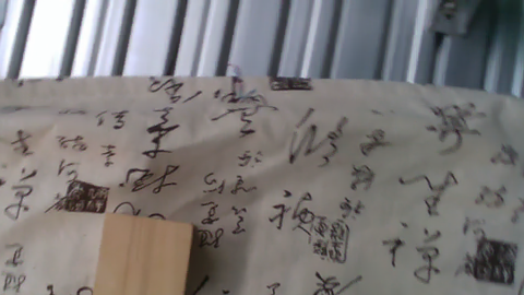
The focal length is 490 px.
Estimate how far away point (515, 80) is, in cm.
37.4
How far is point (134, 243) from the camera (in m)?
0.313
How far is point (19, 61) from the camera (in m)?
0.387
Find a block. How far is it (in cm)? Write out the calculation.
Position in the image: (144, 245)
Endpoints: (99, 258), (187, 271)
Size in the image = √((187 − 99)² + (271 − 258)²) = 89 px
Real size ≈ 5.6 cm
Depth = focal length × real size ÷ size in the image = 490 × 5.6 ÷ 89 = 30.8 cm
